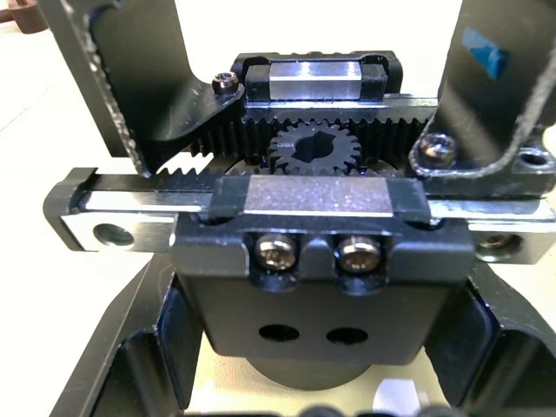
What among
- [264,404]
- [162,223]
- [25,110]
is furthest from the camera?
[25,110]

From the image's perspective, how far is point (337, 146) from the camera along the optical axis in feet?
0.203

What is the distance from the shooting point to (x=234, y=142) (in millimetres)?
73

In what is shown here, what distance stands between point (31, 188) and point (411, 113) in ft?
0.547

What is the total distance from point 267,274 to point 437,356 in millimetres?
44

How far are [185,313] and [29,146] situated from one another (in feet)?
0.567

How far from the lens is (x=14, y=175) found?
164 mm

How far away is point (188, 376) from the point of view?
66mm

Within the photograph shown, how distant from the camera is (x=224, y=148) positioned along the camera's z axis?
0.244 feet

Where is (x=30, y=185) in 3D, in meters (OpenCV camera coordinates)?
(-0.116, -0.011, 0.158)

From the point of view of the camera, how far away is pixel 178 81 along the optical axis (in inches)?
2.51

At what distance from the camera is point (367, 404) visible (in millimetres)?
89

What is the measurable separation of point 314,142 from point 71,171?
1.77 inches

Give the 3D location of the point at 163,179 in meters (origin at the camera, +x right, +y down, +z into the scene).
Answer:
(-0.020, -0.005, 0.060)

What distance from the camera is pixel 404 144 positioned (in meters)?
0.069

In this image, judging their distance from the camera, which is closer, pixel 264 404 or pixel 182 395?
pixel 182 395

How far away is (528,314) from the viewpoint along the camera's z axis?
58 millimetres

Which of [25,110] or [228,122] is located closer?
[228,122]

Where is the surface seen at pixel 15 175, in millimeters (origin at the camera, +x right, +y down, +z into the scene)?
(-128, -16, 164)

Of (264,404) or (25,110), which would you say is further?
(25,110)

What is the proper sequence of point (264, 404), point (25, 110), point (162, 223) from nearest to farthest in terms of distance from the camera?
point (162, 223)
point (264, 404)
point (25, 110)

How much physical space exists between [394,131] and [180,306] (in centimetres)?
5.3
